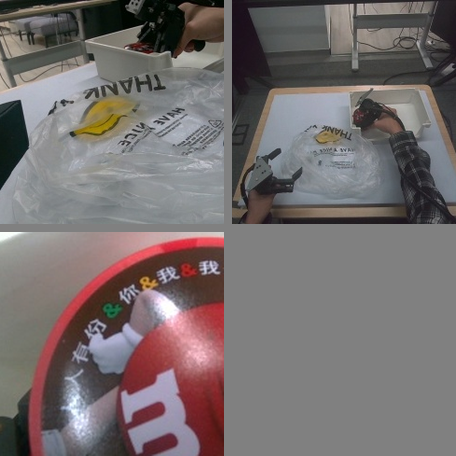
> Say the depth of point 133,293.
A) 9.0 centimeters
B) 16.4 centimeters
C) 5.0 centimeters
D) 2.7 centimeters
C
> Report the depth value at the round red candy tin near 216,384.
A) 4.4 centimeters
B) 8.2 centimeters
A
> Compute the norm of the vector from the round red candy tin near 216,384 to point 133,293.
2.1 centimeters.
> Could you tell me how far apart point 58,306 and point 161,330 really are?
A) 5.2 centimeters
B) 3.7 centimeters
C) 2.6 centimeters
B
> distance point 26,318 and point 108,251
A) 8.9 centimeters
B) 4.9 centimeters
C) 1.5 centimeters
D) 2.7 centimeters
D
